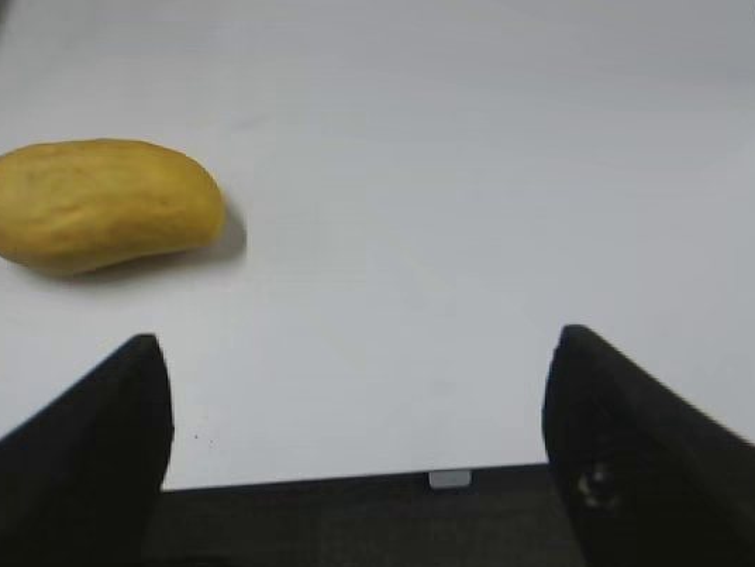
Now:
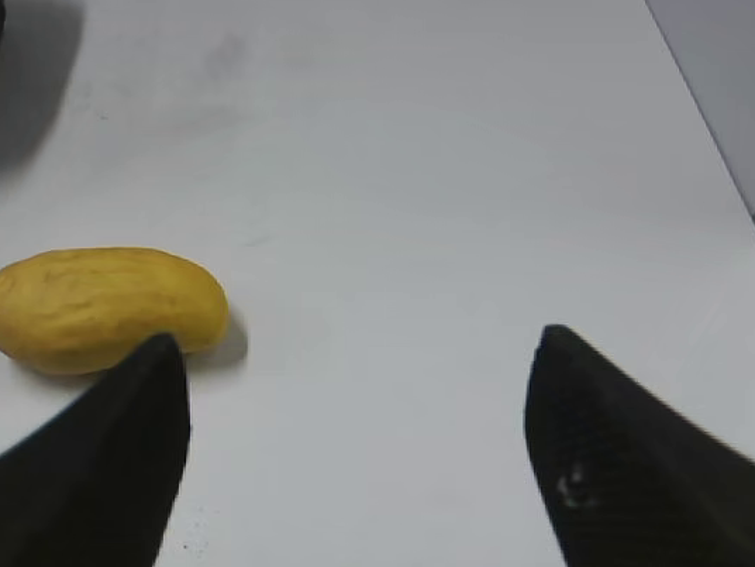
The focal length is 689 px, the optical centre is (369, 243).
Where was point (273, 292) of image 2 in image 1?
[271, 178]
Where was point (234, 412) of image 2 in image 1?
[236, 306]
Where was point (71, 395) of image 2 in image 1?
[71, 293]
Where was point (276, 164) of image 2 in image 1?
[268, 29]
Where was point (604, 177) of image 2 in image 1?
[629, 40]
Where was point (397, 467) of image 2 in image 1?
[400, 359]
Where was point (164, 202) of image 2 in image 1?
[147, 76]
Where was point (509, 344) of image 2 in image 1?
[515, 233]
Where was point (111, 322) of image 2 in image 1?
[102, 225]
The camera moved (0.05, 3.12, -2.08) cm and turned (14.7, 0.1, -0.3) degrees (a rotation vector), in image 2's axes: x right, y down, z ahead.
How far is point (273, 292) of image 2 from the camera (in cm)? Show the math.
Match in image 1: (271, 178)
Lens distortion: small
With the camera's turn undone = (271, 178) rotated by (-14.7, -0.1, 0.3) degrees = (269, 355)
Disparity in y = 355 - 292 = 63 px
Pixels from centre = 355 - 243 = 112 px
Depth = (focal length × move down - pixels from centre × move ahead) / disparity = (689 × 3.12 - 112 × (-2.08)) / 63 = (2149.68 - (-232.96)) / 63 = 2382.64 / 63 = 37.8 cm
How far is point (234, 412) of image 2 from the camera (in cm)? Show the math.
Match in image 1: (236, 306)
Lens distortion: small
With the camera's turn undone = (236, 306) rotated by (-14.7, -0.1, 0.3) degrees = (226, 492)
Disparity in y = 492 - 412 = 80 px
Pixels from centre = 492 - 243 = 249 px
Depth = (focal length × move down - pixels from centre × move ahead) / disparity = (689 × 3.12 - 249 × (-2.08)) / 80 = (2149.68 - (-517.92)) / 80 = 2667.6 / 80 = 33.3 cm
